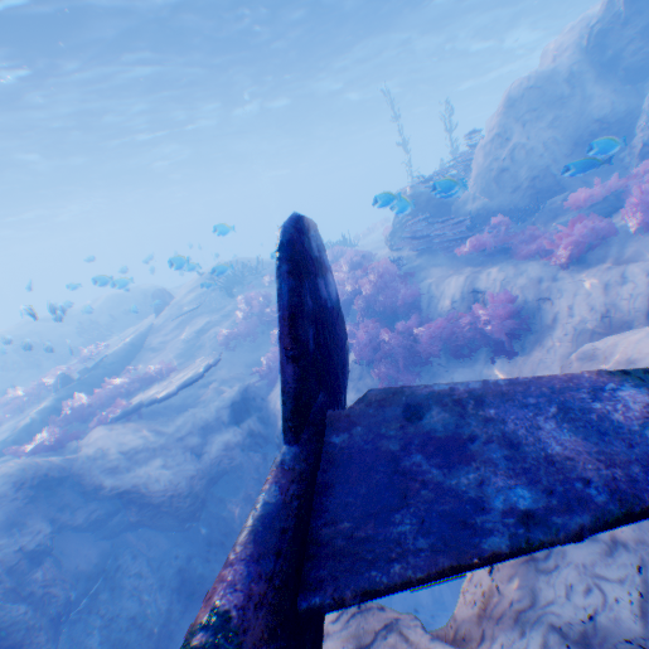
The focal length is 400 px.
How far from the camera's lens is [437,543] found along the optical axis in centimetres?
187

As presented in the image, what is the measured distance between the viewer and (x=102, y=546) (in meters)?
9.62

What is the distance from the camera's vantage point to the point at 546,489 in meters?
1.94

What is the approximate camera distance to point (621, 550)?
2.66m

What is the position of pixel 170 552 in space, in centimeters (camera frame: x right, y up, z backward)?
(-386, -582, -1038)

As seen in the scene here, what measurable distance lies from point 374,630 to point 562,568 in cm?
139

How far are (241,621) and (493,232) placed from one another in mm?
10779

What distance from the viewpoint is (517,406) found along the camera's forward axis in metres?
2.51

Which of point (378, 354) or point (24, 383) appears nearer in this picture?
point (378, 354)

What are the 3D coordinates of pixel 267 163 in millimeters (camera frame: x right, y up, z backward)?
(-6994, 20509, -52866)

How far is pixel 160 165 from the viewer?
39.1m

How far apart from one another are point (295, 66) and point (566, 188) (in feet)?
63.9

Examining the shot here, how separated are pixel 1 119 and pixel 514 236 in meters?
25.0

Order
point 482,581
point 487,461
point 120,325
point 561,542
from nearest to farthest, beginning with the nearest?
point 561,542 → point 487,461 → point 482,581 → point 120,325

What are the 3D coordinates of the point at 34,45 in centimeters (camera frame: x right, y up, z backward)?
(-1085, 1047, -1639)

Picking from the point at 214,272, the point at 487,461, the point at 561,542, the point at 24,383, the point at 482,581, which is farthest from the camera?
the point at 24,383

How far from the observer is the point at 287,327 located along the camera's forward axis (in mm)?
2609

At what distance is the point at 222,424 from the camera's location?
11158 millimetres

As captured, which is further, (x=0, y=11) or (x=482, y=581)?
(x=0, y=11)

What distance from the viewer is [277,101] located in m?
30.3

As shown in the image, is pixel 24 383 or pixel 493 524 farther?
pixel 24 383

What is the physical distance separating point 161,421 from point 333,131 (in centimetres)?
4235

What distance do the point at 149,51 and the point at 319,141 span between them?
32220mm
